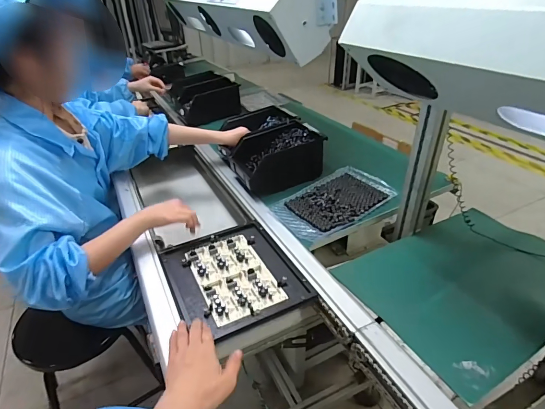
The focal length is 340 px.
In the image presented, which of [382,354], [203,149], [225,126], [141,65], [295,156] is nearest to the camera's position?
[382,354]

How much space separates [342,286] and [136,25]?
7.179 ft

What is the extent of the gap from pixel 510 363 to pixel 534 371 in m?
0.134

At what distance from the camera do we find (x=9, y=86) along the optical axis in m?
0.609

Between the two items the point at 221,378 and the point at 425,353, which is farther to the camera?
the point at 425,353

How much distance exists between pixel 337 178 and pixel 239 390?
77.5 centimetres

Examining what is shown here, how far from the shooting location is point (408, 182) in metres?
0.719

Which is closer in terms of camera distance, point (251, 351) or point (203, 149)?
point (251, 351)

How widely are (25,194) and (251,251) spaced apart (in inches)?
16.65

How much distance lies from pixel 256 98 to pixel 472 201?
194.0cm

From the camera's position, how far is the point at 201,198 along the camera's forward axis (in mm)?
1054

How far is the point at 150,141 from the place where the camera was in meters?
0.917

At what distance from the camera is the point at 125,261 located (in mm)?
871

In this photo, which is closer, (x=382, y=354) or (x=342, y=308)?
(x=382, y=354)

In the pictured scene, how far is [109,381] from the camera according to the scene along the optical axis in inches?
49.10

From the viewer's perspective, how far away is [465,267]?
0.687 m

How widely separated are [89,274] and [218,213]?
1.388 ft

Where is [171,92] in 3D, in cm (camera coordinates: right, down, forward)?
(-41.4, -45.8, 138.9)

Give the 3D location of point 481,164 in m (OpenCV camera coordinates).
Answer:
(1.435, -0.271, 2.429)

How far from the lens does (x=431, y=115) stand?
24.72 inches

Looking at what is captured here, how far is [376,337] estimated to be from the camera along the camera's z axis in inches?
21.31

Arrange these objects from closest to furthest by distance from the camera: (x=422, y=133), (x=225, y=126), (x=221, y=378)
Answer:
(x=221, y=378), (x=422, y=133), (x=225, y=126)

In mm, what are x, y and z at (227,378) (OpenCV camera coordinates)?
(-61, 236, 463)
